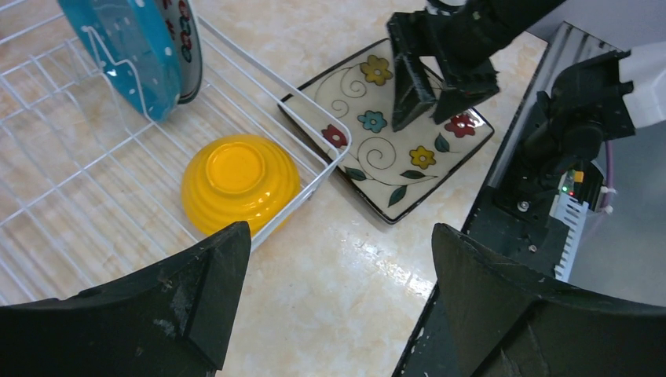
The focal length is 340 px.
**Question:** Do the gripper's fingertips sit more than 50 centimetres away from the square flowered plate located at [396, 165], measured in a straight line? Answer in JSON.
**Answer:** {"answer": false}

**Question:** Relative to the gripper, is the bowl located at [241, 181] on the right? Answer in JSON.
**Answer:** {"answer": false}

